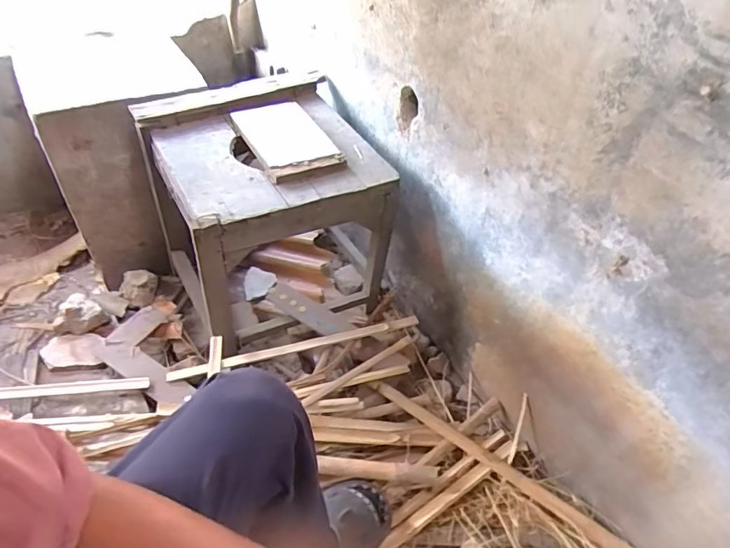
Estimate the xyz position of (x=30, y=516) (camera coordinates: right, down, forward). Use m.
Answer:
(-0.242, 0.175, 0.360)

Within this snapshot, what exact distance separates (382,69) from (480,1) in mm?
291

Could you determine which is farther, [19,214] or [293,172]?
[19,214]

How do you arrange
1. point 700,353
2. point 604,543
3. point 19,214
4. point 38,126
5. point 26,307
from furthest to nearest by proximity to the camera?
point 19,214
point 26,307
point 38,126
point 604,543
point 700,353

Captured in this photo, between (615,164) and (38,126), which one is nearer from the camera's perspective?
(615,164)

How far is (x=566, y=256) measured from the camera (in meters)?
0.779

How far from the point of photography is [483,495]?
0.950 meters

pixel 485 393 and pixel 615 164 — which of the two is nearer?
pixel 615 164

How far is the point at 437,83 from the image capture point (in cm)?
89.4

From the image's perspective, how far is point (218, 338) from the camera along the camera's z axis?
1041mm

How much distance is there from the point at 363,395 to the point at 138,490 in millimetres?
694

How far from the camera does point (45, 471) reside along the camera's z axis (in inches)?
15.00

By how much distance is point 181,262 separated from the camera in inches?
50.34

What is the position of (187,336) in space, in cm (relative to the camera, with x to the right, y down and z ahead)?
(-40.3, 14.1, 112.8)

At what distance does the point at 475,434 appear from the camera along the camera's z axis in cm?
102.5

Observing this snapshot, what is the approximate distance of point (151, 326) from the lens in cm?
111.0

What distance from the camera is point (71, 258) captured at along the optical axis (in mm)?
1290

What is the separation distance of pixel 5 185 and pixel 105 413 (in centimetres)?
72.9

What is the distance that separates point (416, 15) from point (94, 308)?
947 mm

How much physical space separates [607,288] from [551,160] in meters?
0.208

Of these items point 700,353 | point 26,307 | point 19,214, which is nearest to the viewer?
point 700,353

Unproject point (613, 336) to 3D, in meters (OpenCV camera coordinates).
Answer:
(0.379, 0.095, 0.759)

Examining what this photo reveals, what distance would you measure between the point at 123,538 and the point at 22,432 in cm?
11.5
